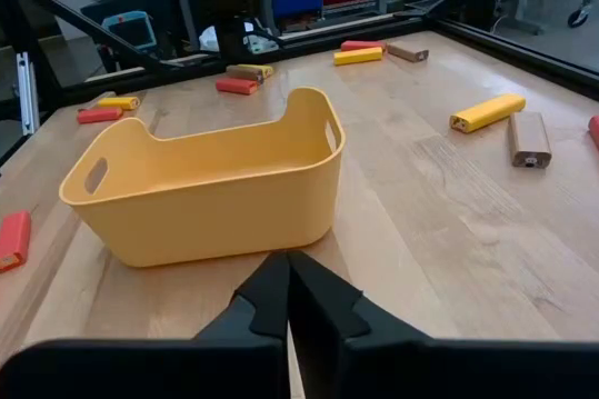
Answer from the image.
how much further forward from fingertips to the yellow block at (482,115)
263mm.
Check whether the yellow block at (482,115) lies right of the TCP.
Yep.
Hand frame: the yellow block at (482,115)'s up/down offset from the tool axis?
12mm up.
